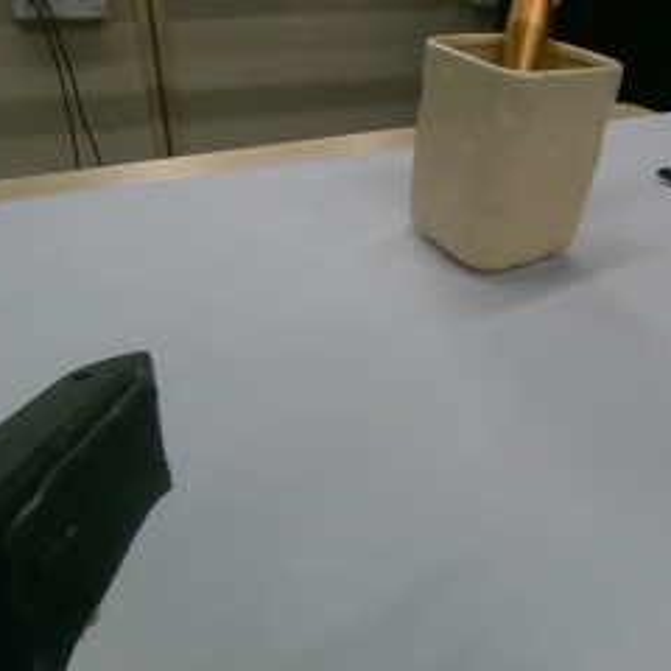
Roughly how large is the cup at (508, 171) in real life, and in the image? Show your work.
True size ≈ 9.9 cm
Edges: (496, 269), (521, 75)
Size in pixels = sqrt((521 - 496)^2 + (269 - 75)^2) = 196 px
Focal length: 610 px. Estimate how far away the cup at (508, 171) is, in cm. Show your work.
Depth = focal length * true size / size in pixels = 610 * 9.9 / 196 = 30.8 cm
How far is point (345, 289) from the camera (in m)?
0.318
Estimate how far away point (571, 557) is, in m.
0.197
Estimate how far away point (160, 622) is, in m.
0.170
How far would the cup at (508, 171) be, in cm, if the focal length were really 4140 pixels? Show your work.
Depth = focal length * true size / size in pixels = 4140 * 9.9 / 196 = 209.1 cm
